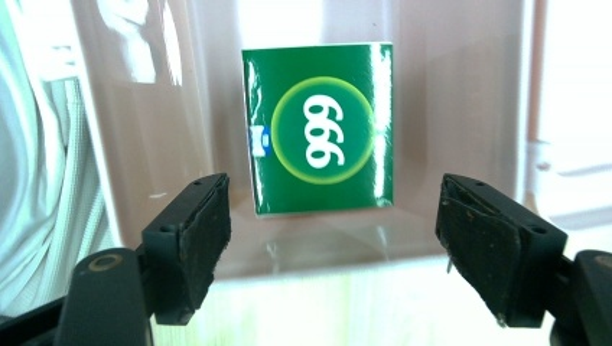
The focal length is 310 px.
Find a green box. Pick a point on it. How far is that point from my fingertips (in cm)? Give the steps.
Where the fingertips would meet: at (330, 190), depth ≈ 11.2 cm
Green box: at (319, 88), depth ≈ 15.4 cm
Ahead = object depth - fingertip depth = 15.4 - 11.2 = 4.2 cm
Right of the fingertips ≈ -0.2 cm
Down from the fingertips ≈ -4.8 cm
Distance = √(ahead² + right² + down²) = √(4.2² + (-0.2)² + (-4.8)²) = 6.4 cm
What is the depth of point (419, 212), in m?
0.257
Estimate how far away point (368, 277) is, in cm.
26.6
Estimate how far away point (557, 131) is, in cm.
25.1
